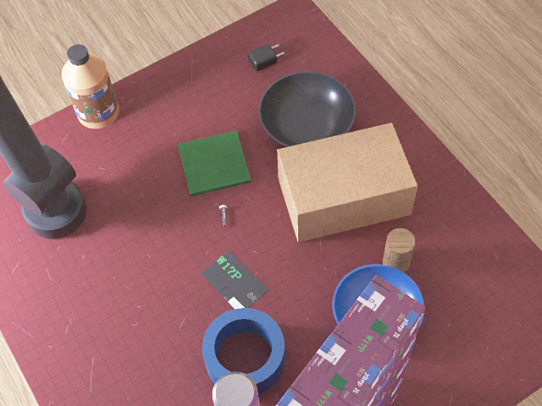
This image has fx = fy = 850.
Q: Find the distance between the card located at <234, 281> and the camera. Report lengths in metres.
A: 1.20 m.
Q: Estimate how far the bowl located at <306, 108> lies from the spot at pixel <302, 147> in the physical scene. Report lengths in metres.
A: 0.15 m.
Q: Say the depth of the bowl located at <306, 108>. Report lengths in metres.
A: 1.35 m.
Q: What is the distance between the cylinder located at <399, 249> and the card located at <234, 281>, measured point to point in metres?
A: 0.24 m.
